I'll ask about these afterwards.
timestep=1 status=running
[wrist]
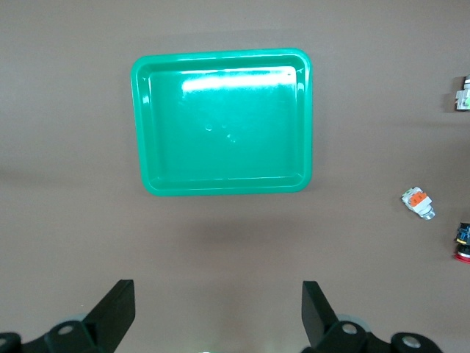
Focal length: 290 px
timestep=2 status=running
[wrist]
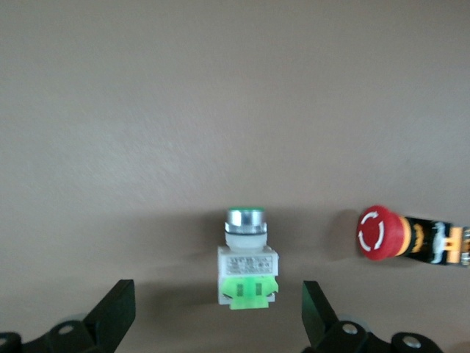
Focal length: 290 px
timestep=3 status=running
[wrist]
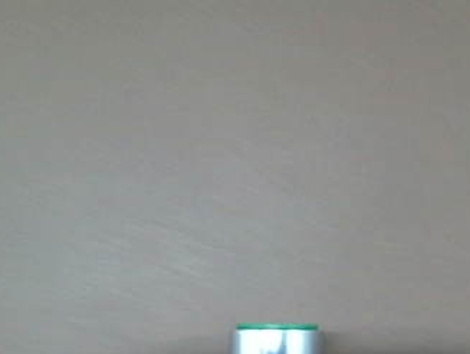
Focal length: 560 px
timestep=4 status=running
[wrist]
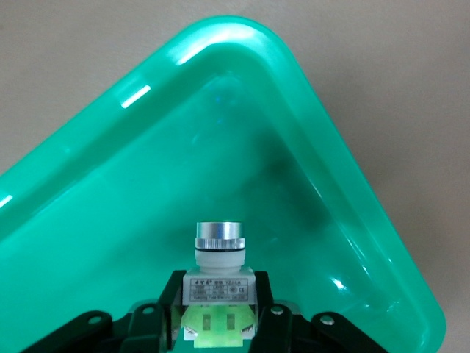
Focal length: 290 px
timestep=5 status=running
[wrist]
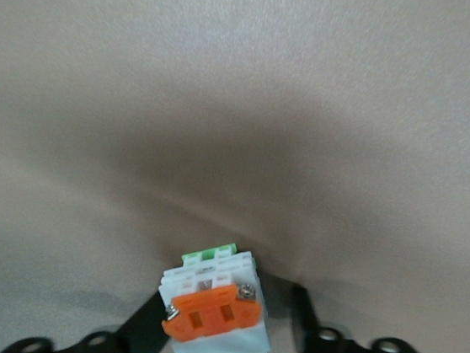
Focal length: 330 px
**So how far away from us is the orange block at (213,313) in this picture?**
~0.125 meters

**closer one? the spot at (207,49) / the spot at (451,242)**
the spot at (207,49)

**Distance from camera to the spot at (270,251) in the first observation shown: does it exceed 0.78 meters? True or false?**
false

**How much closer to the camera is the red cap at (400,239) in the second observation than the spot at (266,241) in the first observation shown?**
0.421 meters

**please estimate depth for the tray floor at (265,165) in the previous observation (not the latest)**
~0.181 meters

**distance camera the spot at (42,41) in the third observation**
~0.210 meters

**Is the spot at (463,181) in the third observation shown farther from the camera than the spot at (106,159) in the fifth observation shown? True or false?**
true

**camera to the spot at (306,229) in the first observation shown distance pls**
~0.597 meters

